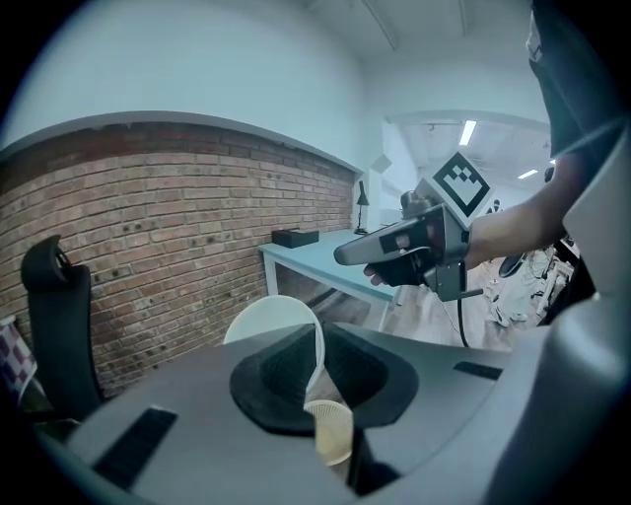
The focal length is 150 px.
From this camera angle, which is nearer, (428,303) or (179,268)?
(179,268)

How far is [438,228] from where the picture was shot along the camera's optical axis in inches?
4.90

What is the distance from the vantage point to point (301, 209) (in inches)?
44.89

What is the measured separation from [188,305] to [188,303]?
1.2cm

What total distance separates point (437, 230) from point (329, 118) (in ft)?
4.350

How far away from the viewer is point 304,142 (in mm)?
851

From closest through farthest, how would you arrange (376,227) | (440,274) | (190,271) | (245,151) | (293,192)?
(440,274)
(190,271)
(245,151)
(293,192)
(376,227)

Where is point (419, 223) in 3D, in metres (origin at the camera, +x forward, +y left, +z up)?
(0.132, -0.102, 0.026)

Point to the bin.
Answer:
(330, 434)

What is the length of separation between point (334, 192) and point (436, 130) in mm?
3398

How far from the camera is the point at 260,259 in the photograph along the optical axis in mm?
953

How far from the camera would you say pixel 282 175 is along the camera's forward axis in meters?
0.945

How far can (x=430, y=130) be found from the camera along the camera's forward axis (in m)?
2.358

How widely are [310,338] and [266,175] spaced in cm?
98.5

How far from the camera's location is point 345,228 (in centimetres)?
170.9

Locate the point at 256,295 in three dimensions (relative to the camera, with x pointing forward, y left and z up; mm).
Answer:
(969, 421, -317)

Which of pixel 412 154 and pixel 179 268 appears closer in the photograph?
pixel 179 268

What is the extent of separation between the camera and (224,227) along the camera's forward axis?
28.91 inches
